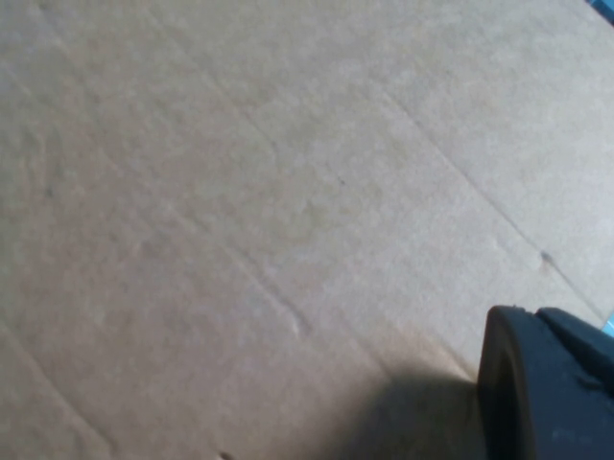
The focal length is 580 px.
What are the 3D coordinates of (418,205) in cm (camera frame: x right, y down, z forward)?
(4.1, -1.1, 20.1)

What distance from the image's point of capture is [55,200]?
161 millimetres

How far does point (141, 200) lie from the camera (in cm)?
17.0

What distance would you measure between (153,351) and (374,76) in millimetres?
135

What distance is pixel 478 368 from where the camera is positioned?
18.0cm

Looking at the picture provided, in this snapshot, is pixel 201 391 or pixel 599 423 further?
pixel 201 391

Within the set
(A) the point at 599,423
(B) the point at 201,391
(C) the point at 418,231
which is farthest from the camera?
(C) the point at 418,231

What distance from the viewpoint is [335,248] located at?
0.183 metres

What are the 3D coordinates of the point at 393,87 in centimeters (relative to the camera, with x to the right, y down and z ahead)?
(3.6, -5.8, 22.4)

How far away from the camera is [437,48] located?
0.796 ft

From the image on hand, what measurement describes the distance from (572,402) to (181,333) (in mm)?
101

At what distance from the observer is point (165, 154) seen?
179mm

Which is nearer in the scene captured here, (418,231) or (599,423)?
(599,423)

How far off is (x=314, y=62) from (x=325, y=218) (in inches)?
2.61

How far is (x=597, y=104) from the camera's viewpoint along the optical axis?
25.9cm

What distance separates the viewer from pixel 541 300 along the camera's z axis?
19.8 cm

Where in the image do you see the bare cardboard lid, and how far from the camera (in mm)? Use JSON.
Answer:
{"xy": [241, 212], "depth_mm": 179}

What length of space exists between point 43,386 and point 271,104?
0.115 metres
